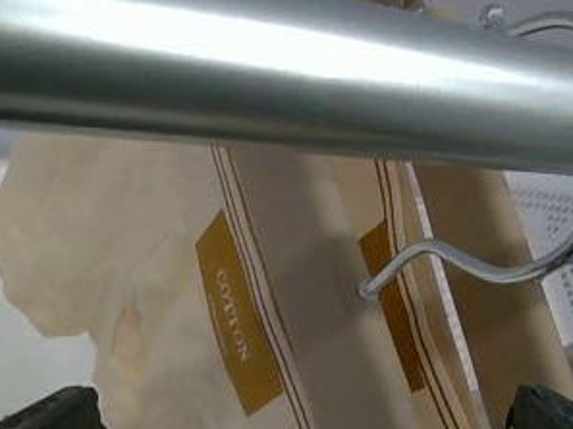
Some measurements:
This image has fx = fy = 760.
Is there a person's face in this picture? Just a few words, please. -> No, no face is visible.
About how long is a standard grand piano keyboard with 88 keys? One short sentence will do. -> A standard 88-key piano keyboard is about 1.2 metres long.
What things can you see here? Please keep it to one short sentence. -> A shiny metal bar, metal hooks, beige packages with brown labels, a white perforated surface and dark gripper tips.
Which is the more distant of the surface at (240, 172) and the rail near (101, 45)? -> the surface at (240, 172)
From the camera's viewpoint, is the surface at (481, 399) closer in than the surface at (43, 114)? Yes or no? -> no
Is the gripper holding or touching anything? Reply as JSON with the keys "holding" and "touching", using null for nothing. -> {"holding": null, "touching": null}
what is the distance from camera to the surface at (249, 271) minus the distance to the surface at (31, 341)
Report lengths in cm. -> -32.3 cm
